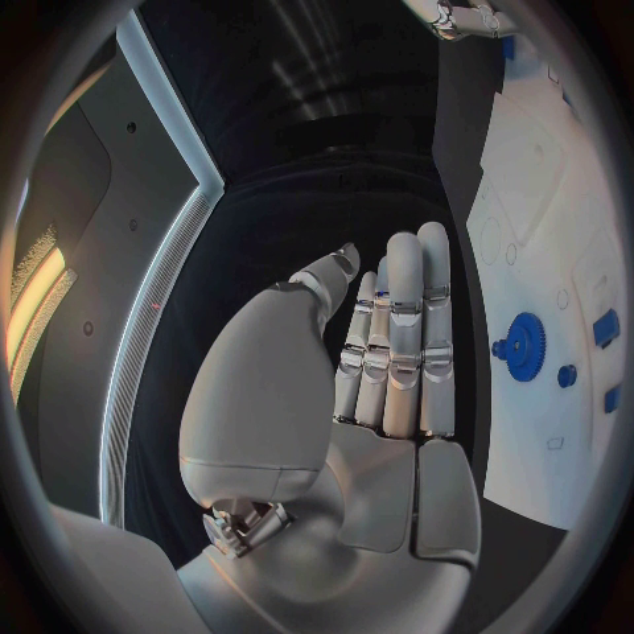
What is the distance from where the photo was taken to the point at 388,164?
70.8cm

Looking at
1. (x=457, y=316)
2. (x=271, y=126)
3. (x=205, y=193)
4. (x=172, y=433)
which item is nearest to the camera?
(x=457, y=316)

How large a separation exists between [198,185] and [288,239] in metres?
1.112

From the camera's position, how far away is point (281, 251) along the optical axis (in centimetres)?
72.1

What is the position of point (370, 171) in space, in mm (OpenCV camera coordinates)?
(242, -562, 724)

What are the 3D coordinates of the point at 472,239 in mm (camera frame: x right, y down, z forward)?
(295, -122, 259)

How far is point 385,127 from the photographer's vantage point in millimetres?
715

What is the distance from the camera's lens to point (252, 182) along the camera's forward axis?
1054 millimetres

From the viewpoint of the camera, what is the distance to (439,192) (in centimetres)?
57.5

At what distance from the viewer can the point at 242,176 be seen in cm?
115.8

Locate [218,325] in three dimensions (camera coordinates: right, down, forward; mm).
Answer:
(-449, 25, 726)

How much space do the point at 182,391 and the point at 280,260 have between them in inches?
27.18

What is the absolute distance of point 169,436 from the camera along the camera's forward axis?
2.115 feet

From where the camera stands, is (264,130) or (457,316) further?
(264,130)

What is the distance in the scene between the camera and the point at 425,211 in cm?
56.3

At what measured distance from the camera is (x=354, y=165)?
2.528 ft

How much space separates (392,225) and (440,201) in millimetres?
238

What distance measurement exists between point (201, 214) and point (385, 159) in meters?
1.335

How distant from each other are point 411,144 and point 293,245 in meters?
0.789

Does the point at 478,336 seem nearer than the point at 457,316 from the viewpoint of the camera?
Yes

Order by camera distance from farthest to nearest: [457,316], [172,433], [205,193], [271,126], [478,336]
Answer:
[205,193]
[271,126]
[172,433]
[457,316]
[478,336]

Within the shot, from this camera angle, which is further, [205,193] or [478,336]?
[205,193]

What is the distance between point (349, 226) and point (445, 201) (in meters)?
0.417
